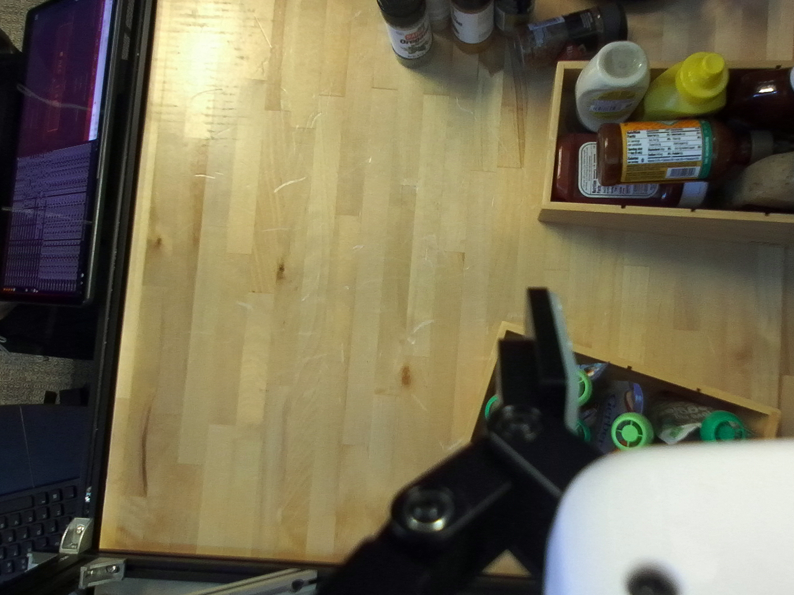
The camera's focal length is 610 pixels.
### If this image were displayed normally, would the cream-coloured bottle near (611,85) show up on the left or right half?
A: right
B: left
A

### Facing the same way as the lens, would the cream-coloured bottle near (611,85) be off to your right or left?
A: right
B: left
A

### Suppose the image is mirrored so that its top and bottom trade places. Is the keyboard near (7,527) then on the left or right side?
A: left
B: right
A

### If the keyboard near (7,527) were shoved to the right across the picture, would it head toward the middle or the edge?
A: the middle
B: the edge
A

